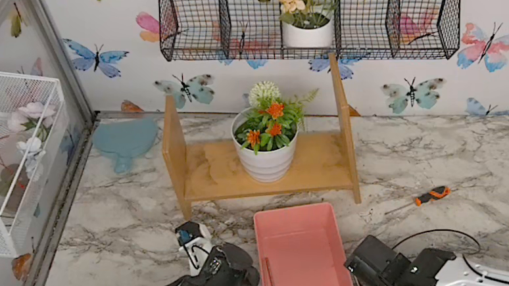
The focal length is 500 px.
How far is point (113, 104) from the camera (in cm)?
124.7
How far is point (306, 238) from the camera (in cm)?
100.6
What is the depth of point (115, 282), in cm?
95.7
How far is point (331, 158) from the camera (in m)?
1.053
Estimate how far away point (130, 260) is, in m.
0.985
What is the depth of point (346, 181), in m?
1.011
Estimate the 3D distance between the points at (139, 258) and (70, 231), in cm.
17.0
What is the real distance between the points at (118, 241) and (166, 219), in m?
0.103
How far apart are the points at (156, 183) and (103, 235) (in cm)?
15.7
